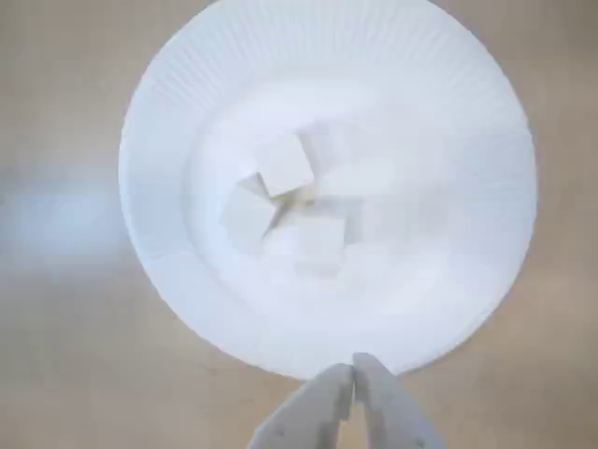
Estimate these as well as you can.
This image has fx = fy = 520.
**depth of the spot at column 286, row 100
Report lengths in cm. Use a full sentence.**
Measured from the camera, the spot at column 286, row 100 is 18.5 cm away.

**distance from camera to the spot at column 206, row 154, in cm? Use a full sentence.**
The range from the camera to the spot at column 206, row 154 is 19.6 cm.

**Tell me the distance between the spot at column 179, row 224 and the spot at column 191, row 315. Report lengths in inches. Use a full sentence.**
Between the spot at column 179, row 224 and the spot at column 191, row 315, the distance is 1.7 in.

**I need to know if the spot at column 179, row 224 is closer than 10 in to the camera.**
yes

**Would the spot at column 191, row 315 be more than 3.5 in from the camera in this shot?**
yes

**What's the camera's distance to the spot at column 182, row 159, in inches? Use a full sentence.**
Seen from the camera, the spot at column 182, row 159 lies at a depth of 7.7 in.

